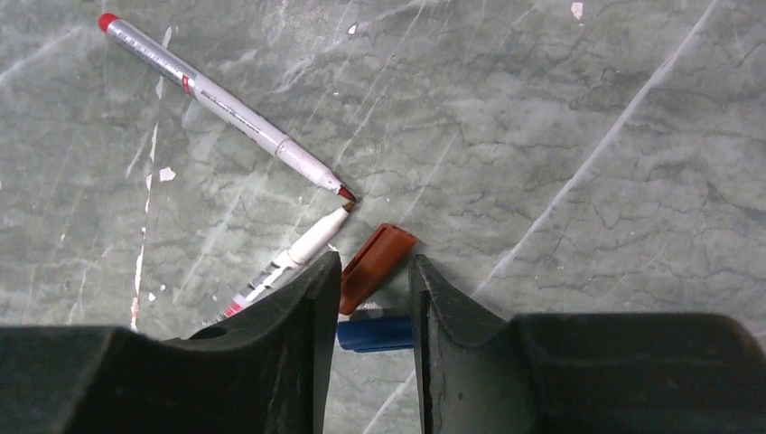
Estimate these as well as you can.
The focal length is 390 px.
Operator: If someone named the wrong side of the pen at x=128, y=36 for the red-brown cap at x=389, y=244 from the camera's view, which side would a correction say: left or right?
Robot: right
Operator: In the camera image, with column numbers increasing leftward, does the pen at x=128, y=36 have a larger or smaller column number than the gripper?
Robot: larger
